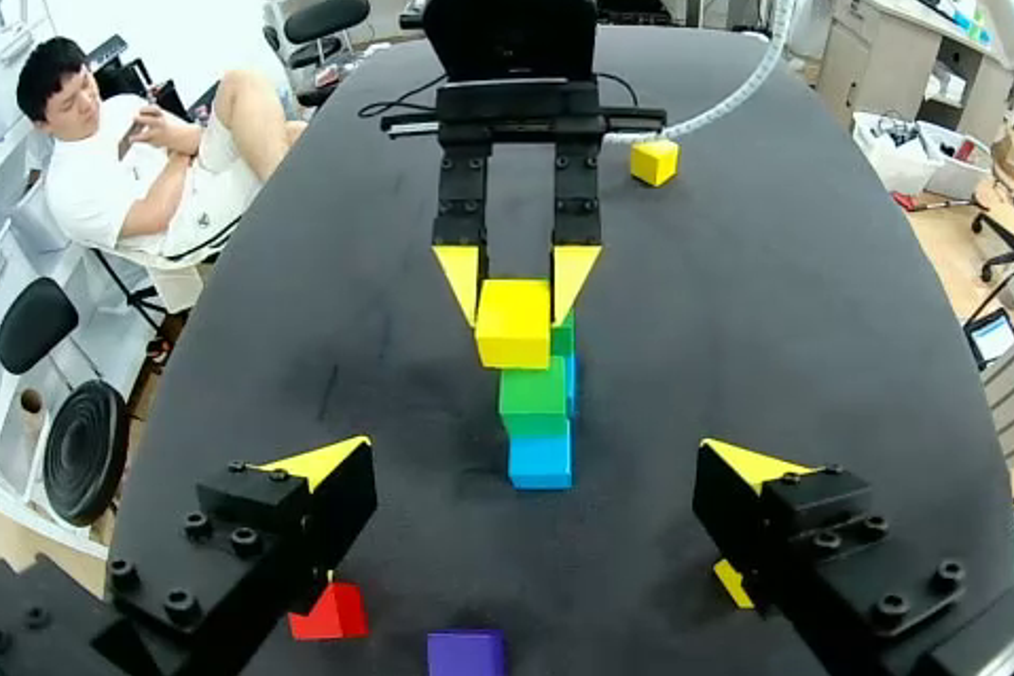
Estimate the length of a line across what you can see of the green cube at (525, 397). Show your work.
True size ~ 3.0 cm
Edge pixels: (499, 399), (565, 396)
Size in pixels = sqrt((565 - 499)**2 + (399 - 396)**2) = 66 px
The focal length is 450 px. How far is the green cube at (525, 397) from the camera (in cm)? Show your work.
Distance from the camera = focal length * true size / size in pixels = 450 * 3.0 / 66 = 20.5 cm
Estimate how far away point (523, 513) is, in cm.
21.7
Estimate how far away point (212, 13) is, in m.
1.559
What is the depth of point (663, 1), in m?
2.391
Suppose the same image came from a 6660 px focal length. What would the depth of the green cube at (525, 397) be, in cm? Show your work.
Distance from the camera = focal length * true size / size in pixels = 6660 * 3.0 / 66 = 302.7 cm
